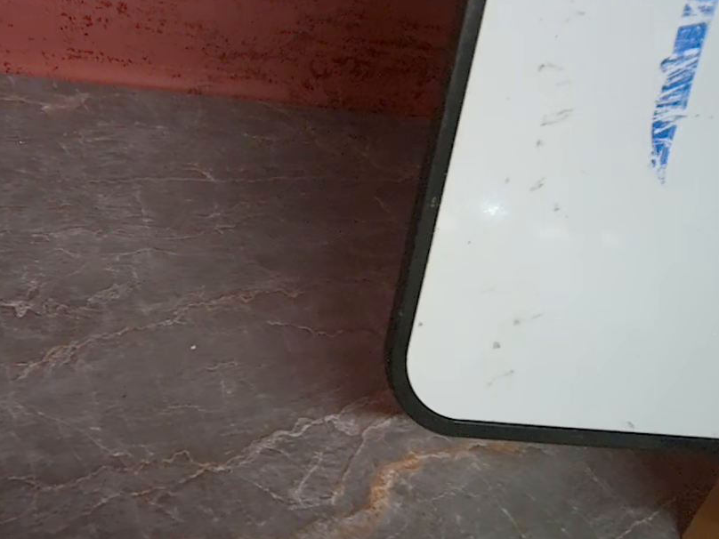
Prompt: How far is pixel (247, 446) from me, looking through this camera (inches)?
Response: 8.8 in

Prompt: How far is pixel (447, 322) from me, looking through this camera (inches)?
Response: 7.1 in

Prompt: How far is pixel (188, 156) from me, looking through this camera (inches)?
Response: 13.7 in

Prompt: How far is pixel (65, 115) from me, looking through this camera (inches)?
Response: 13.5 in

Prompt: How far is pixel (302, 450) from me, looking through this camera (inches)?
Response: 9.1 in

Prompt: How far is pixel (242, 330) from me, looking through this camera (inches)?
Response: 10.4 in

